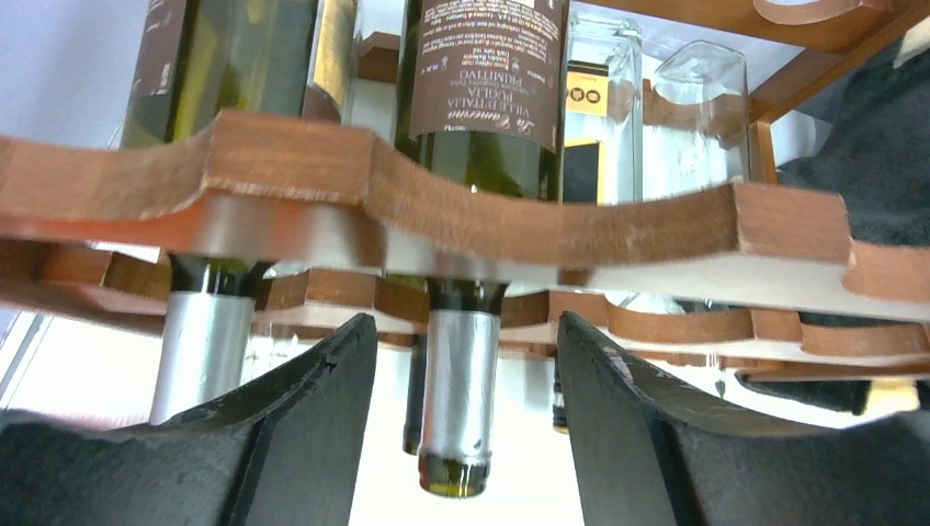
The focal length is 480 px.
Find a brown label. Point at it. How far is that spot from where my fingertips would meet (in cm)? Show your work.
Where the fingertips would meet: at (466, 323), depth ~ 14.9 cm
Brown label: at (489, 68), depth ~ 17.4 cm
Forward = object depth - fingertip depth = 17.4 - 14.9 = 2.5 cm
Right of the fingertips ~ 0.8 cm
Down from the fingertips ~ -9.1 cm
Straight-line distance = sqrt(forward**2 + right**2 + down**2) = sqrt(2.5**2 + 0.8**2 + (-9.1)**2) = 9.5 cm
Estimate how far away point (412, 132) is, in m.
0.18
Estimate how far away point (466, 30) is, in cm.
17.8
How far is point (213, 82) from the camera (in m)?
0.16
